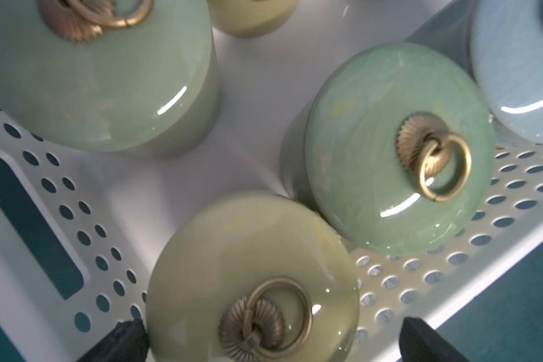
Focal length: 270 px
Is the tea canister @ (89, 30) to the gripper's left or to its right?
Left

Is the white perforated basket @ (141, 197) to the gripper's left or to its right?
Left

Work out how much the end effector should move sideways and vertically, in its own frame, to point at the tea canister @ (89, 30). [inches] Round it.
2in to the left and 3in up

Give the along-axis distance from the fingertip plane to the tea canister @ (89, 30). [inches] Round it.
About 1in

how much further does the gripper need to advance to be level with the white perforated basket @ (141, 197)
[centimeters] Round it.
About 8cm

